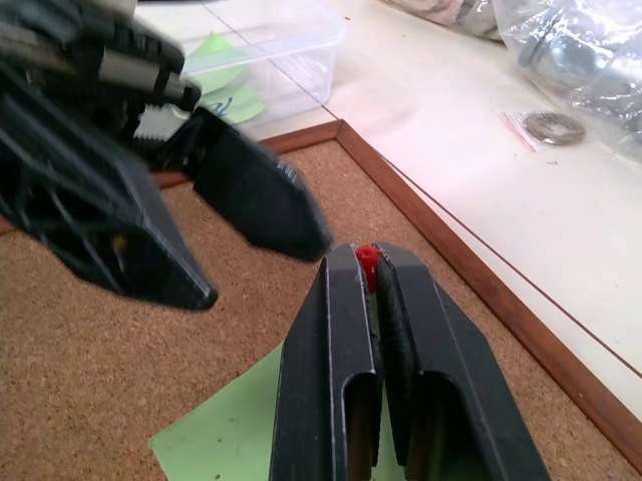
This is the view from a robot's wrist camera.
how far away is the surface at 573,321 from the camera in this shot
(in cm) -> 21
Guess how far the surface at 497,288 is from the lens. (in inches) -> 8
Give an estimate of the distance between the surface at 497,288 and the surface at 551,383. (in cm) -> 5
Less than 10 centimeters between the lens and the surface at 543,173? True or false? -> false
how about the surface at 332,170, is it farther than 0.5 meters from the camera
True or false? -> false
